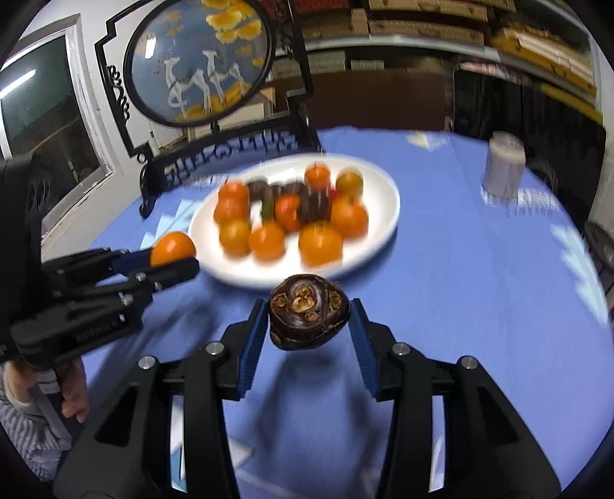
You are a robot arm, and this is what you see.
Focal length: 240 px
- the spot at (457, 109) distance from lens: 28.4 inches
- the spot at (343, 129) or the spot at (429, 121) in front: the spot at (343, 129)
- far object the spot at (500, 275) vs the spot at (192, 370): the spot at (500, 275)
- the spot at (390, 62) camera depth: 31.9 inches
- the spot at (289, 170) depth estimate: 14.3 inches
- 3D distance between the spot at (289, 170) and the spot at (390, 62): 37.4 inches
- distance the spot at (457, 109) to the spot at (343, 129): 24.9 inches
